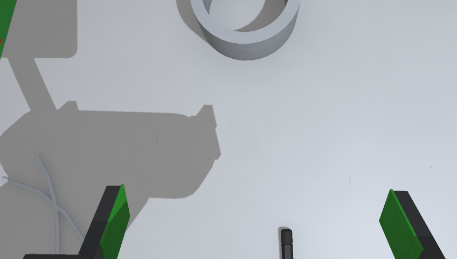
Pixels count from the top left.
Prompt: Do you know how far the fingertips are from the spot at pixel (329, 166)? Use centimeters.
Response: roughly 22.1cm

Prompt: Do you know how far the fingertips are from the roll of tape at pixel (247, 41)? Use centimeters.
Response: roughly 20.2cm

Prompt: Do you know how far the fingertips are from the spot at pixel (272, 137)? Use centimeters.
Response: roughly 21.6cm

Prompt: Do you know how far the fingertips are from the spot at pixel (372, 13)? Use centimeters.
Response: roughly 28.7cm

